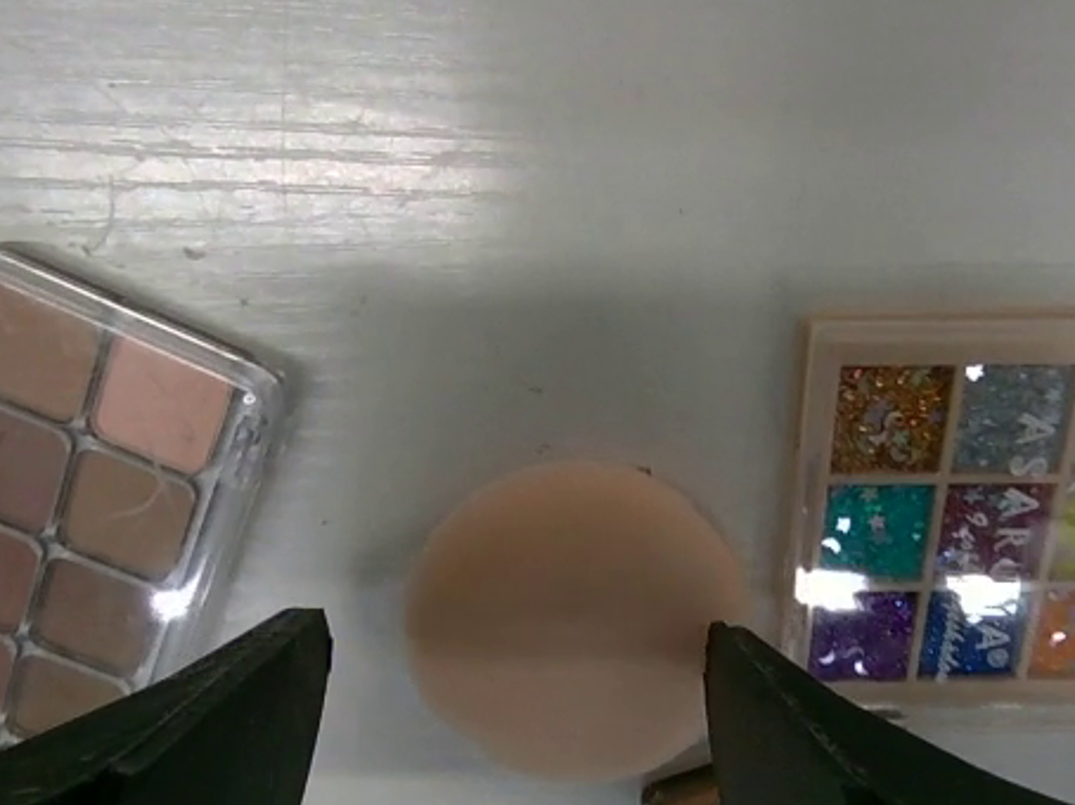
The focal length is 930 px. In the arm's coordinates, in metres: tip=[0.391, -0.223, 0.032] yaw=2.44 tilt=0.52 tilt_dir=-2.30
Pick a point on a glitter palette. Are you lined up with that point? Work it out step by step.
Glitter palette: pixel (1024, 496)
Spot straight below the gripper: (510, 615)
Gap right in the picture ≈ 0.083 m
Gap up in the picture ≈ 0.023 m
Picture right, in the arm's axes = (cos(yaw), sin(yaw)) = (cos(2.44), sin(2.44)) = (-0.764, 0.645)
Picture up, in the arm's axes = (-sin(yaw), cos(yaw)) = (-0.645, -0.764)
Move = gap right × picture right + gap up × picture up = 0.083 × (-0.764, 0.645) + 0.023 × (-0.645, -0.764) = (-0.078, 0.036) m
Target = tip + move = (0.391, -0.223) + (-0.078, 0.036) = (0.313, -0.187) m
Length of the move = √((-0.078)² + 0.036²) = 0.086 m
Lined up (within 0.02 m)? 0.086 ≥ 0.02, so no
